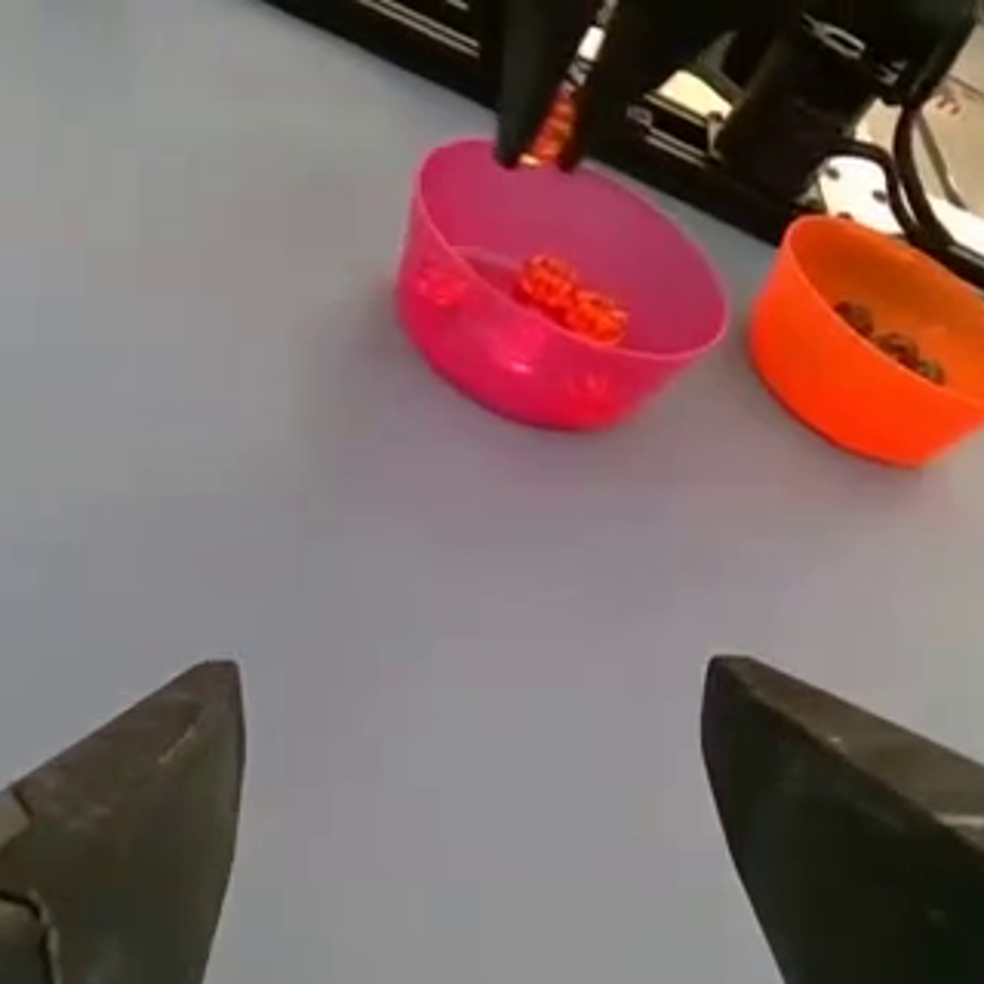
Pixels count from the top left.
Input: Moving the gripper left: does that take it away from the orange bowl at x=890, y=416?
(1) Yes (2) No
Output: (1) Yes
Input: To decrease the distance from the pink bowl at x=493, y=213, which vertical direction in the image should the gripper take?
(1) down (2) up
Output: (2) up
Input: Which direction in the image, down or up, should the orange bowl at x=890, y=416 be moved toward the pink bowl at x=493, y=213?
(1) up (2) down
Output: (1) up
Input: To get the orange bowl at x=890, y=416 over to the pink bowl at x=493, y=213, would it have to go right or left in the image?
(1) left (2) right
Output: (1) left
